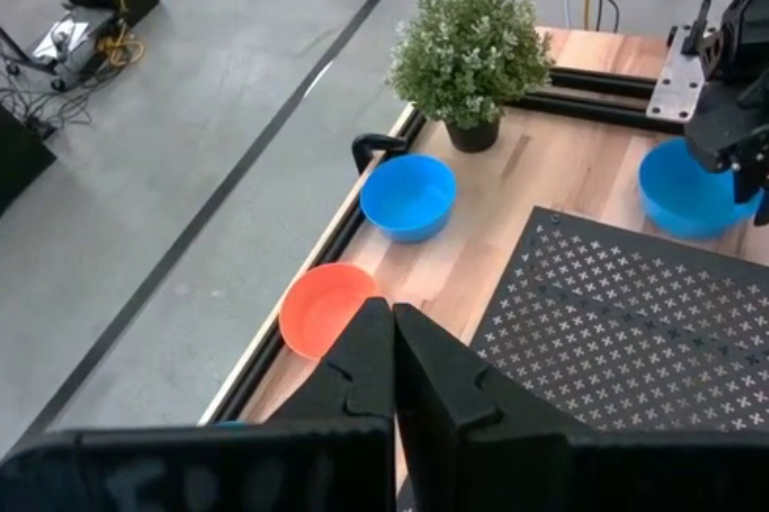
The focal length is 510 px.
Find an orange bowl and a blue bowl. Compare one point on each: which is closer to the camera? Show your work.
Orange bowl: pixel (331, 292), depth ≈ 61.2 cm
Blue bowl: pixel (411, 188), depth ≈ 67.4 cm
Comparison: 61.2 < 67.4
Closer: orange bowl
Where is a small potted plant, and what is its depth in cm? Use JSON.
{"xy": [469, 55], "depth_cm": 53.5}
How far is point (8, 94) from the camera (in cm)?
270.9
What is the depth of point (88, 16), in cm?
290.1
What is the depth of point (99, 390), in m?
1.647
